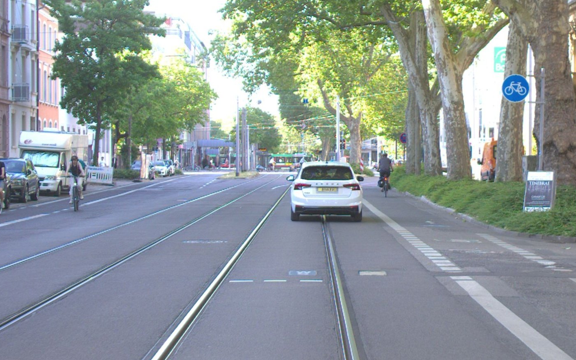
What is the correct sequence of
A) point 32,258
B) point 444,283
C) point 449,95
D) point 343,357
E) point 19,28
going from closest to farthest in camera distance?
point 343,357 < point 444,283 < point 32,258 < point 449,95 < point 19,28

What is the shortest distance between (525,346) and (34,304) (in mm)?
5400

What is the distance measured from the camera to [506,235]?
27.4 metres

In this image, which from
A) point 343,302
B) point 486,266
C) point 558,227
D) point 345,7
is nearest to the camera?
point 343,302

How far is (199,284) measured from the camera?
16.5 meters

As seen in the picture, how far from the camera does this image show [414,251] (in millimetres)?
22387

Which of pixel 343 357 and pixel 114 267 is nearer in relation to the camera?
pixel 343 357

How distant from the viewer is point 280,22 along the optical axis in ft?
235

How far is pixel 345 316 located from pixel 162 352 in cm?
272

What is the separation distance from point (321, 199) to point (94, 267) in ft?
45.9

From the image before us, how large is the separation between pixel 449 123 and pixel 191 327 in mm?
48191

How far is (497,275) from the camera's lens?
708 inches

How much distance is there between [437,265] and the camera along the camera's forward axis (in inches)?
775

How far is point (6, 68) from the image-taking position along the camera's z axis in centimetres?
7809

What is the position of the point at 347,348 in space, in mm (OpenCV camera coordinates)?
(473, 1329, 11132)

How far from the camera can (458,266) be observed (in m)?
19.4

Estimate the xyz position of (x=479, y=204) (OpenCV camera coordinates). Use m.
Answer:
(5.15, 0.66, 37.60)

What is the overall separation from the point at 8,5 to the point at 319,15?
63.0 feet

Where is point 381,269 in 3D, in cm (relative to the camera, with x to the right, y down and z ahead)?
(126, 120, 1903)

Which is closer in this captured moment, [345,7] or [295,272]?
[295,272]

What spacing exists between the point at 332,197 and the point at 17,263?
13.6 meters

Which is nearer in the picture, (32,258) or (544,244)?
(32,258)

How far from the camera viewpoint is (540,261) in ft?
66.9
